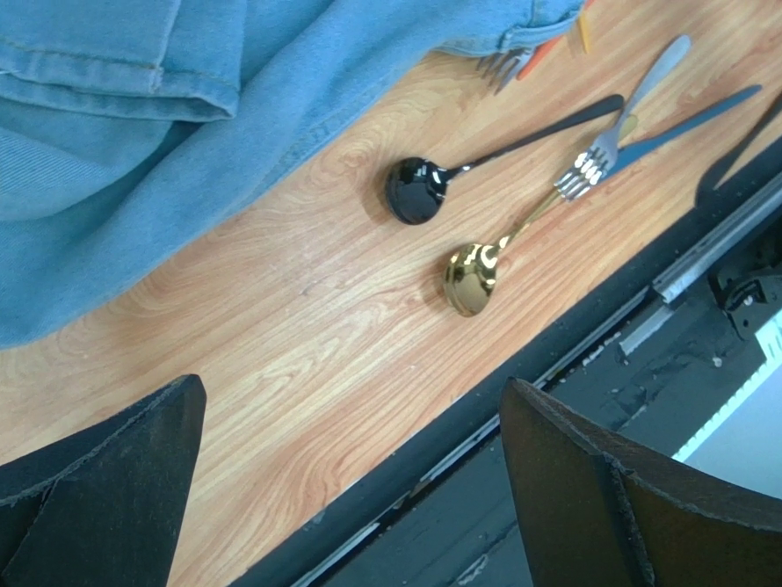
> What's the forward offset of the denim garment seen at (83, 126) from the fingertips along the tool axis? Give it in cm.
15.6 cm
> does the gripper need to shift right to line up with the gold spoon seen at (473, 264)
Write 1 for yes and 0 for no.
1
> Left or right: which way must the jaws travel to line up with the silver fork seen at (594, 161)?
right
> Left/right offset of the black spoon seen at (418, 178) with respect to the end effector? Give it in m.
0.036 m to the right
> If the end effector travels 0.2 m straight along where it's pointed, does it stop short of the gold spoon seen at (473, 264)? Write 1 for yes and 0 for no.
0
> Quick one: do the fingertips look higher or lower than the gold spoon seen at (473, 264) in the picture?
lower
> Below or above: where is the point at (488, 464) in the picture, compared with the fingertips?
below
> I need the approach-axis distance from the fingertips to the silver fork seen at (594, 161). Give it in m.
0.253 m
